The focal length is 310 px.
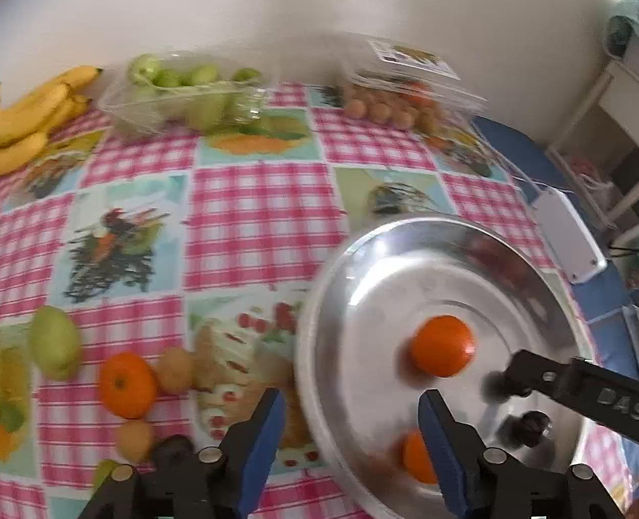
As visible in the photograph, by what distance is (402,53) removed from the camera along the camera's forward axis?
32.3 cm

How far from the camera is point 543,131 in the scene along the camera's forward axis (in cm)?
49.3

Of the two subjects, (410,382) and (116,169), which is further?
(116,169)

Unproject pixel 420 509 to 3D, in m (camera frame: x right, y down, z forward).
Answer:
(0.055, 0.138, 0.126)

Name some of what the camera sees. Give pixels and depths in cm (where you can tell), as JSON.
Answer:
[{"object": "green pear", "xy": [54, 343]}, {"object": "steel plate", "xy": [384, 280], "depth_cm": 22.5}, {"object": "dark plum", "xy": [529, 424], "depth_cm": 16.2}]

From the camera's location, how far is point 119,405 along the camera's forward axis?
0.130 m

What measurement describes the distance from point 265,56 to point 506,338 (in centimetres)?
44.2

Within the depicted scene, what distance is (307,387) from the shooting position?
146 millimetres

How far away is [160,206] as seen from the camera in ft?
0.776

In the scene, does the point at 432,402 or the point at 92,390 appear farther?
the point at 92,390

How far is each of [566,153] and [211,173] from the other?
2.255 ft

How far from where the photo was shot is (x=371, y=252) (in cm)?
21.4

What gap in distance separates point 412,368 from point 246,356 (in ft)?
0.359

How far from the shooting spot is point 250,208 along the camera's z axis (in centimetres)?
24.8

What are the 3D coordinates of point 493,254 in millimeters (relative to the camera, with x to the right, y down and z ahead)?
(148, -9, 239)

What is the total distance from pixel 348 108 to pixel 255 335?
0.958 feet

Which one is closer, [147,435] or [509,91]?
[147,435]

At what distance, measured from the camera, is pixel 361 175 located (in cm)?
29.2
